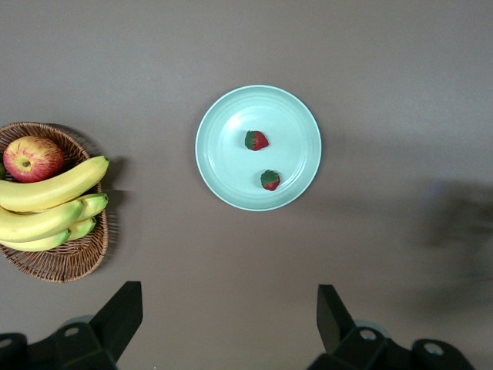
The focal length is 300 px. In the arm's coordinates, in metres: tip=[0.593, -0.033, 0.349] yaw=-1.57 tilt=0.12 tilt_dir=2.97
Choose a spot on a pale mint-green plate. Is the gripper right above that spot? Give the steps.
Pale mint-green plate: pixel (224, 165)
Where the gripper would land: (247, 183)
Gap right in the image ≈ -0.036 m
Gap up in the image ≈ 0.032 m
Image right, in the arm's axes = (cos(yaw), sin(yaw)) = (cos(-1.57), sin(-1.57)) = (0.001, -1.000)
Image up, in the arm's axes = (-sin(yaw), cos(yaw)) = (1.000, 0.001)
Move = gap right × image right + gap up × image up = -0.036 × (0.001, -1.000) + 0.032 × (1.000, 0.001) = (0.032, 0.036) m
Goal = tip + move = (0.593, -0.033) + (0.032, 0.036) = (0.625, 0.003) m
Distance to move = √(0.032² + 0.036²) = 0.048 m
Lined up (within 0.02 m)? 0.048 ≥ 0.02, so no
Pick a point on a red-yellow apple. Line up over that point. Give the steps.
Red-yellow apple: pixel (33, 158)
Where the gripper would land: (247, 183)
Gap right in the image ≈ -0.311 m
Gap up in the image ≈ 0.054 m
Image right, in the arm's axes = (cos(yaw), sin(yaw)) = (cos(-1.57), sin(-1.57)) = (0.001, -1.000)
Image up, in the arm's axes = (-sin(yaw), cos(yaw)) = (1.000, 0.001)
Move = gap right × image right + gap up × image up = -0.311 × (0.001, -1.000) + 0.054 × (1.000, 0.001) = (0.054, 0.311) m
Goal = tip + move = (0.593, -0.033) + (0.054, 0.311) = (0.647, 0.278) m
Distance to move = √(0.054² + 0.311²) = 0.316 m
Lined up before moving (within 0.02 m)? 0.316 ≥ 0.02, so no
